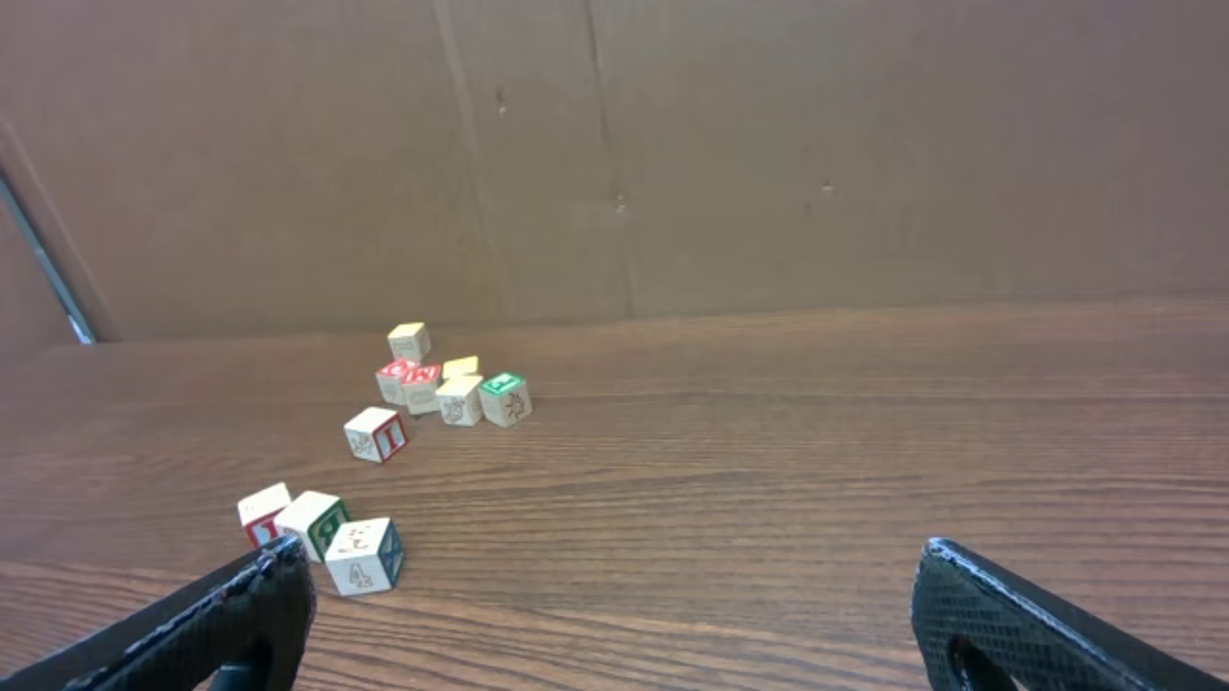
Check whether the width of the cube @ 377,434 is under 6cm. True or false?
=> true
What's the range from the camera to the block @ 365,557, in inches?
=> approximately 13.5in
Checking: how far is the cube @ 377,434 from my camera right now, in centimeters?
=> approximately 47.0cm
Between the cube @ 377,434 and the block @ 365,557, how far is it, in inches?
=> approximately 5.6in
